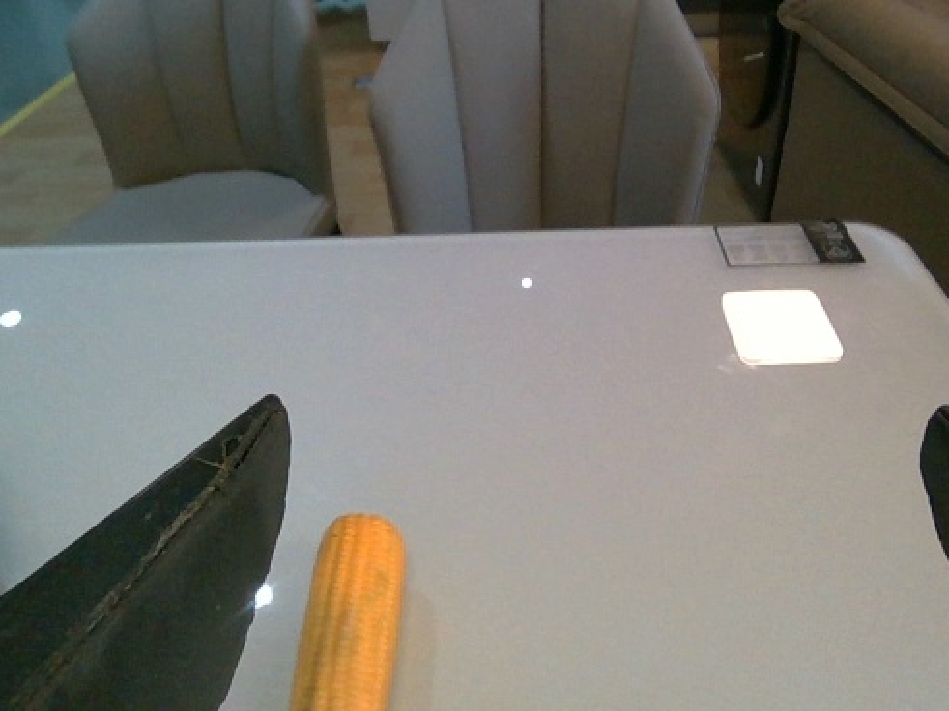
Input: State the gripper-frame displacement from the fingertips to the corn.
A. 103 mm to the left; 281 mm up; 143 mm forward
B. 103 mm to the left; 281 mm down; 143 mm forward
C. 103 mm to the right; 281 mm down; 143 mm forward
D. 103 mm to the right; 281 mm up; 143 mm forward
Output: B
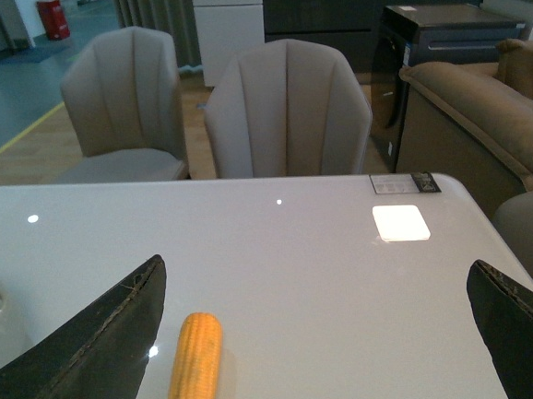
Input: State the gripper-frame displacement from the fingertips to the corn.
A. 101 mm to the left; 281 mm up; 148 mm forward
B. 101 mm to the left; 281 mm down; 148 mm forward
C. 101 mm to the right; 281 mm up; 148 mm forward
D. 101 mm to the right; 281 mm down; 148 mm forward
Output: B
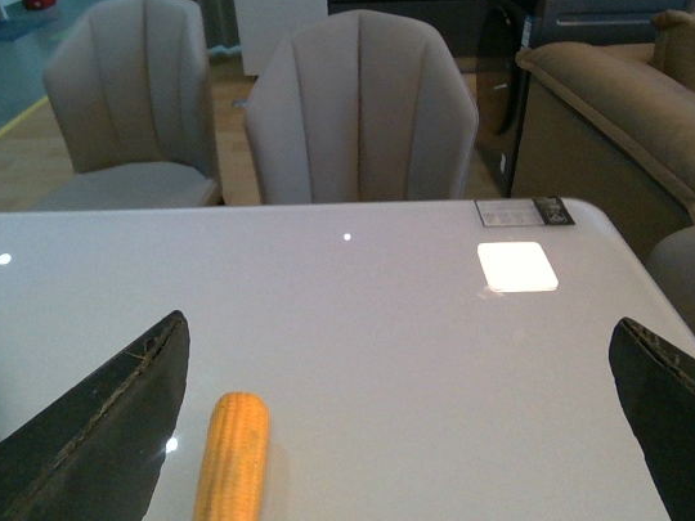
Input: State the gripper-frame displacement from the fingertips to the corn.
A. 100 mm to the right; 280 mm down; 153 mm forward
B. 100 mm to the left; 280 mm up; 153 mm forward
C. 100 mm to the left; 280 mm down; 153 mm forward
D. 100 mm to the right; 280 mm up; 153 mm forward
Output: C
